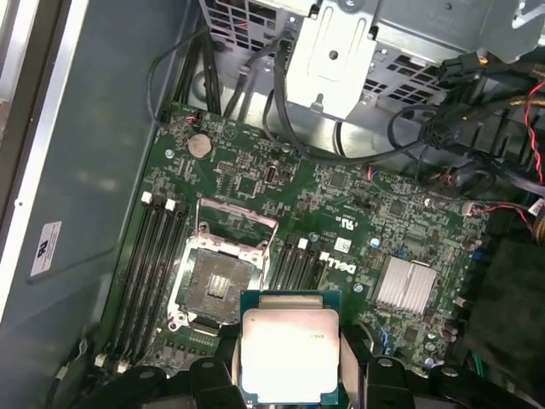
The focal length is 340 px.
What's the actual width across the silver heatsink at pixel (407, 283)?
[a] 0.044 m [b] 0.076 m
a
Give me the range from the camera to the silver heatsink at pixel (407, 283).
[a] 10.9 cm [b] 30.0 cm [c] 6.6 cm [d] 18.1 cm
b
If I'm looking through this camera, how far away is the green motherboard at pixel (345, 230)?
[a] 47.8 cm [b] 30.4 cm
b
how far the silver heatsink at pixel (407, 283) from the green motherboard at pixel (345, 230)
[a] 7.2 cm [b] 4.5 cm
a
